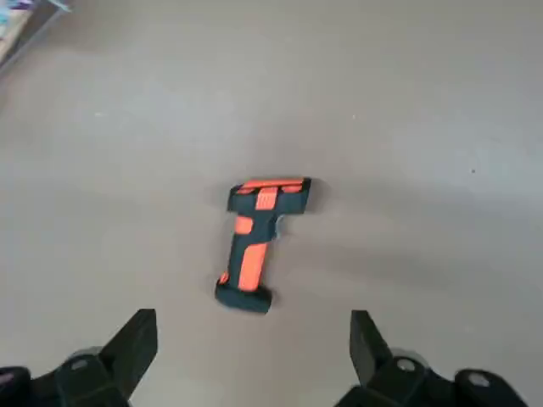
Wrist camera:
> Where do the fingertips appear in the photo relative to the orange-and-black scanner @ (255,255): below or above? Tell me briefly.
The fingertips appear below the orange-and-black scanner @ (255,255) in the photo.
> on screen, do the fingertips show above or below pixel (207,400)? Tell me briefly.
The fingertips appear above pixel (207,400) in the shot.
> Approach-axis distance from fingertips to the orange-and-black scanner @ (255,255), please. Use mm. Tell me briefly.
Still 278 mm.
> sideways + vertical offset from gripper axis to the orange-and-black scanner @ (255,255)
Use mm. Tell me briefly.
You'd move 19 mm to the left and 48 mm down.
